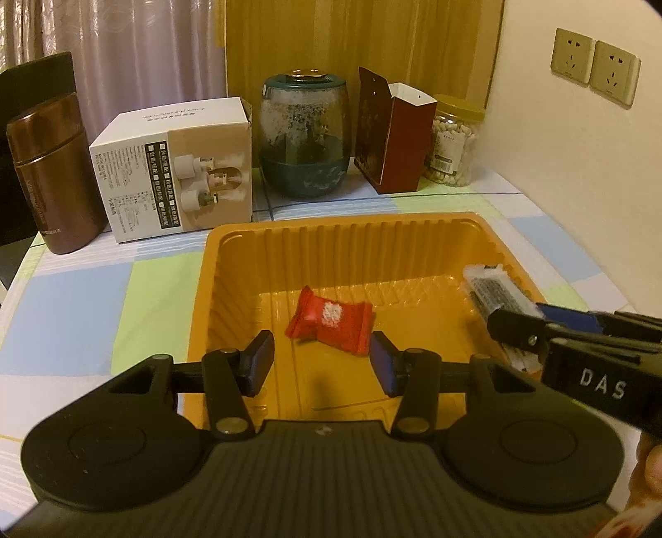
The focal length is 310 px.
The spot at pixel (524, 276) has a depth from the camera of 23 cm.
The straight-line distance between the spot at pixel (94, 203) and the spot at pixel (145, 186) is 11 cm.
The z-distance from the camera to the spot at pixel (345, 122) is 38 cm.
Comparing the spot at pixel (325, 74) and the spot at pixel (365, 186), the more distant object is the spot at pixel (365, 186).
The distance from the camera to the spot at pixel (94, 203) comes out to 32 cm.
